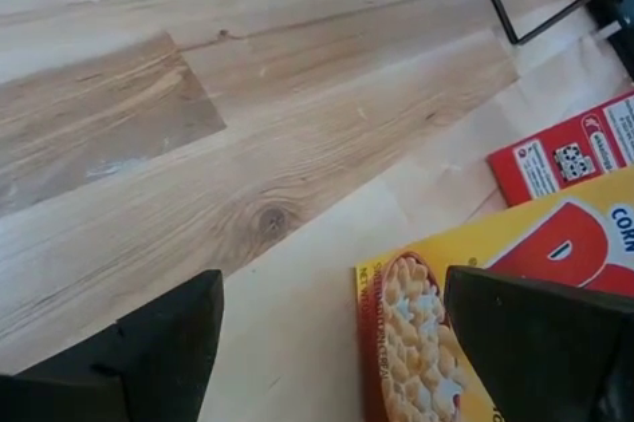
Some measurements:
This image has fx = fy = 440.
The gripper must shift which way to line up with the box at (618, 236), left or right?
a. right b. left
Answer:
a.
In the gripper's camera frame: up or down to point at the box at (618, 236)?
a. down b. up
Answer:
b.
